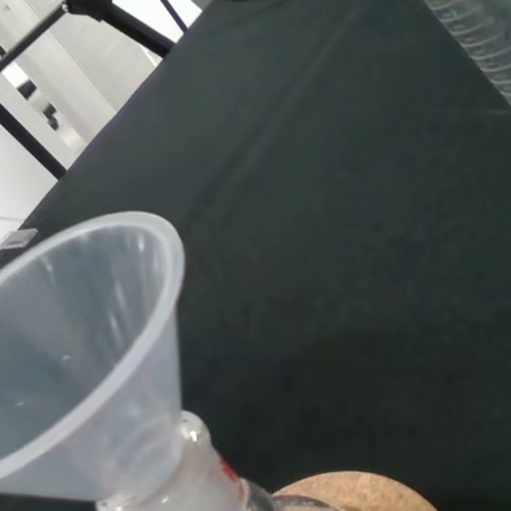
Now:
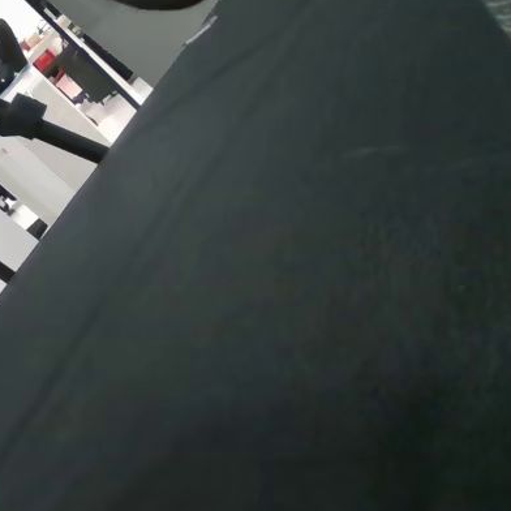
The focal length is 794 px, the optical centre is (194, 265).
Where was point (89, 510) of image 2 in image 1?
[230, 386]
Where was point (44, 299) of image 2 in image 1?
[126, 187]
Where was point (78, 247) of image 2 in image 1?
[158, 141]
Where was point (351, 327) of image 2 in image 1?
[497, 271]
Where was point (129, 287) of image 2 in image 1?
[233, 193]
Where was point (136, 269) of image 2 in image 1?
[238, 177]
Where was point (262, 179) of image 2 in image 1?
[379, 115]
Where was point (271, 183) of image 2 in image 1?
[391, 121]
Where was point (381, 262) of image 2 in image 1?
out of view
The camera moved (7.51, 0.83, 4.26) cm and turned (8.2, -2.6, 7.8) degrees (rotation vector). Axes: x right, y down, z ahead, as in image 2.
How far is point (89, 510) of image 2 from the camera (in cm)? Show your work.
Match in image 1: (230, 386)
Lens distortion: small
With the camera's turn undone = (230, 386) rotated by (-8.2, 2.6, -7.8) degrees = (293, 497)
Shift in x = 293 − 89 = 204 px
Pixels from centre = 293 − 194 = 99 px
Depth = (focal length × move right − pixels from centre × move ahead) ÷ shift = (794 × 7.51 − 99 × 4.26) ÷ 204 = (5962.94 − 421.74) ÷ 204 = 5541.2 ÷ 204 = 27.2 cm
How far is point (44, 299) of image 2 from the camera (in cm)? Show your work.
Match in image 1: (126, 187)
Lens distortion: small
With the camera's turn undone = (126, 187) rotated by (-8.2, 2.6, -7.8) degrees = (160, 308)
Shift in x = 160 − 44 = 116 px
Pixels from centre = 160 − 194 = -34 px
Depth = (focal length × move right − pixels from centre × move ahead) ÷ shift = (794 × 7.51 − (-34) × 4.26) ÷ 116 = (5962.94 − (-144.84)) ÷ 116 = 6107.78 ÷ 116 = 52.7 cm
